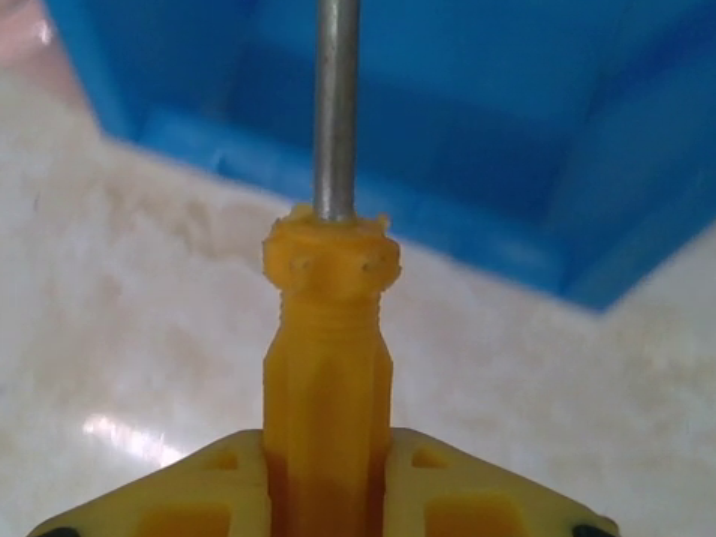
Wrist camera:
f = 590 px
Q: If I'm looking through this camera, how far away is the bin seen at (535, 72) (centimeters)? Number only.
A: 20.9
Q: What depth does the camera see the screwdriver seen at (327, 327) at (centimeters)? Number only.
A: 7.5
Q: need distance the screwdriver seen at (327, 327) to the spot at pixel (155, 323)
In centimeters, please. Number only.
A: 17.8
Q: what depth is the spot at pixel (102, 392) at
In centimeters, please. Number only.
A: 23.9
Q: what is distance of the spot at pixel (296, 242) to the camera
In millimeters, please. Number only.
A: 75
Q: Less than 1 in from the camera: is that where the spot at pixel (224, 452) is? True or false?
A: false
